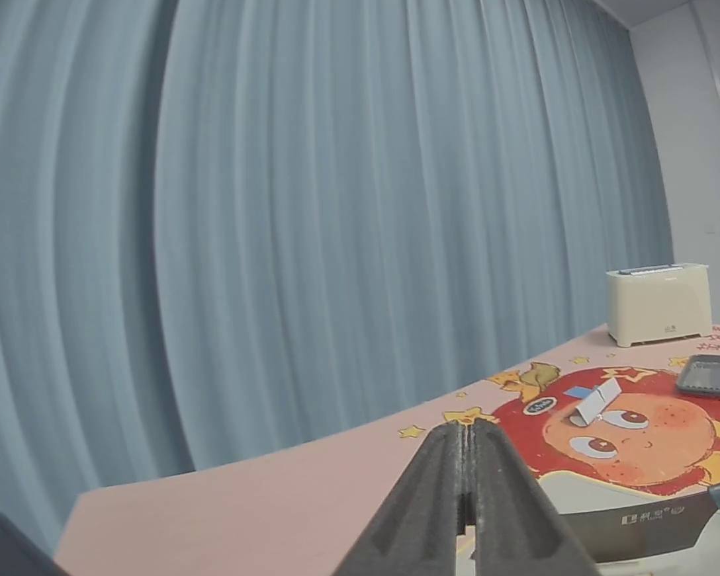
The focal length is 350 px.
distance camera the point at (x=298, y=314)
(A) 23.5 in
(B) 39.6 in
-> B
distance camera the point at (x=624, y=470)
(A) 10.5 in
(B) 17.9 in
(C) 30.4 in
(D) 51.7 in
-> A
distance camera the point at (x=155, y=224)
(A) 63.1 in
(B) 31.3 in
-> B
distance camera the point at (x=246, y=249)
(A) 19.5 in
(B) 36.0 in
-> B
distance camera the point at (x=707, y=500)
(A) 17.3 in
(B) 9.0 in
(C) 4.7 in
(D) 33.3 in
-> C
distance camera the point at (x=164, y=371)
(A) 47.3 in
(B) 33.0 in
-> B
